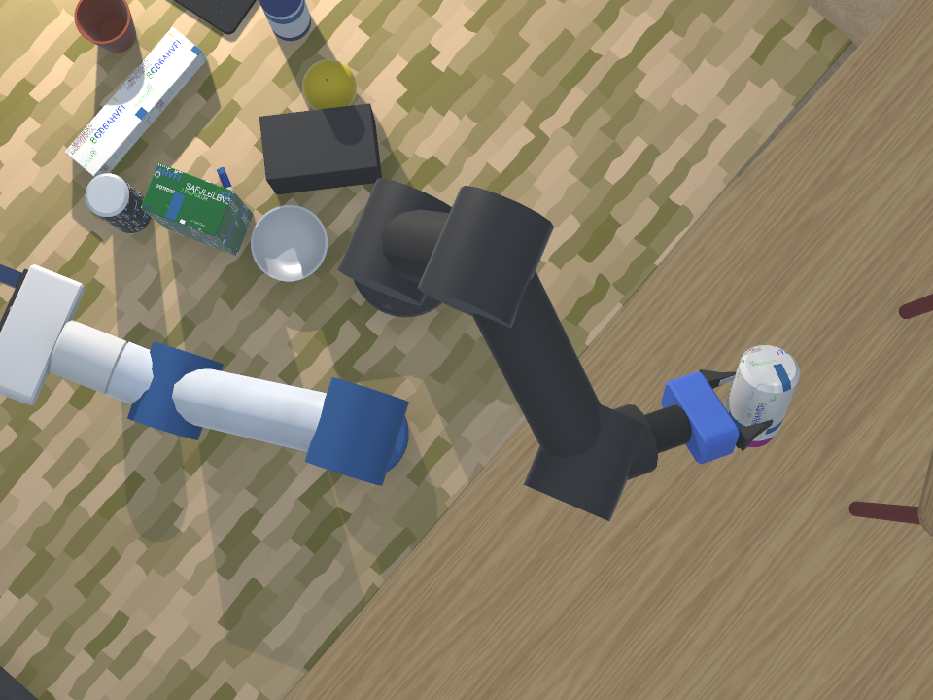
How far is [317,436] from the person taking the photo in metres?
1.542

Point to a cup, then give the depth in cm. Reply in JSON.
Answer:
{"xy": [106, 23], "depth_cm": 192.1}

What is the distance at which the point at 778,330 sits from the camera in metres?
2.762

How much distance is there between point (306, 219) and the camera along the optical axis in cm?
189.0

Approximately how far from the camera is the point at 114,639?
1.862 m

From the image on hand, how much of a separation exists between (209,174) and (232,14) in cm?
21.1

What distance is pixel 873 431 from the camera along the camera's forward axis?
274.7 cm

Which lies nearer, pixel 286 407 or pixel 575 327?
pixel 286 407

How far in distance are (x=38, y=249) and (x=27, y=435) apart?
0.783ft

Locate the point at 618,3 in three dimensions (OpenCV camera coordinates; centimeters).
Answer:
(19.8, -45.1, 192.5)

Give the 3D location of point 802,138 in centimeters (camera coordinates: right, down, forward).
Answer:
(63.4, -39.9, 279.1)

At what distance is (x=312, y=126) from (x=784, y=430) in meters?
1.288

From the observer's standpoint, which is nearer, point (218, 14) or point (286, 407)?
point (286, 407)

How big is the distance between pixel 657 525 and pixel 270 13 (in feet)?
4.335

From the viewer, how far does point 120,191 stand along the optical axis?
177.2cm

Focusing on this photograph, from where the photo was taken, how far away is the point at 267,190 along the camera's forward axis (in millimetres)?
1907

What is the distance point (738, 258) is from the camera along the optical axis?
9.099 feet

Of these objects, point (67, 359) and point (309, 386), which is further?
point (309, 386)
